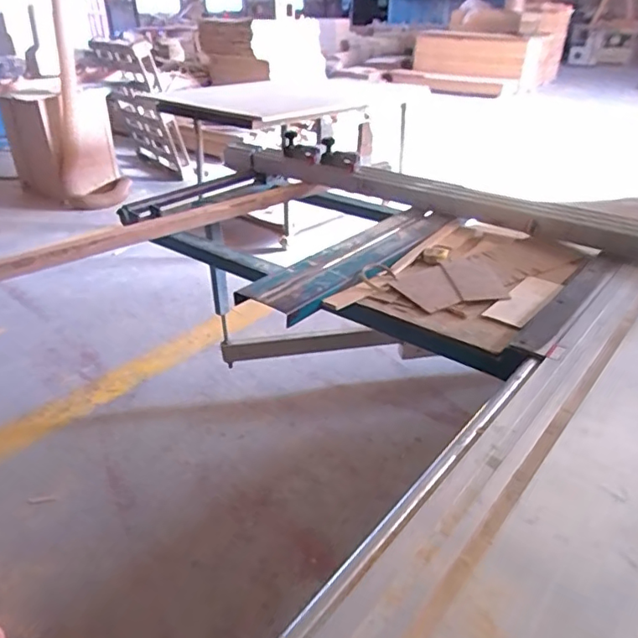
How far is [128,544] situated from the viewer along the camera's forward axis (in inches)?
62.53

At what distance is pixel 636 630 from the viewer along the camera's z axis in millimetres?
490

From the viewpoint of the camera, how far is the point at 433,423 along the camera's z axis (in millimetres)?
1954

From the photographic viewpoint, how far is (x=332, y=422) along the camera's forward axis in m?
2.01

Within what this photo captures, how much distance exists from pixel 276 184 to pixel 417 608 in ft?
4.88

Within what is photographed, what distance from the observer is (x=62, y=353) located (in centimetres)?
231.1

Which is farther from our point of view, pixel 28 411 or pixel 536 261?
pixel 28 411

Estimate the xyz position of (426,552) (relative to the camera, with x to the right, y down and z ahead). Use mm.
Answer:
(114, 249, 560)

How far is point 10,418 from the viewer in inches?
77.10

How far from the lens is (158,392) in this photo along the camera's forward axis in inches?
82.03

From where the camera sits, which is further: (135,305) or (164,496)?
(135,305)

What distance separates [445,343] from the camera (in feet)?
3.30

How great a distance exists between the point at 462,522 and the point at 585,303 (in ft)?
2.05

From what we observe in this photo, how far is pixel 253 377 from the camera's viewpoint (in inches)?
89.00

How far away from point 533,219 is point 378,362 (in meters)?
1.12

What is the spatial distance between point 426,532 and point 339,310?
600 millimetres

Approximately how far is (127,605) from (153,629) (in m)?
0.11

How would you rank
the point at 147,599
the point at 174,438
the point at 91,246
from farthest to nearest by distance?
the point at 174,438 → the point at 147,599 → the point at 91,246

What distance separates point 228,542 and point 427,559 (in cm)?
117.7

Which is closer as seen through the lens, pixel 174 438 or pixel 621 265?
pixel 621 265

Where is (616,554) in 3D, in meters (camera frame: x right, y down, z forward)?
(0.316, 0.251, 0.560)

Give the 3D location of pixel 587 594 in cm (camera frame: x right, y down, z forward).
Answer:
(26.6, 27.4, 52.1)

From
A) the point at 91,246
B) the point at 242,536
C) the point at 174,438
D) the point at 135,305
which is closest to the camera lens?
the point at 91,246
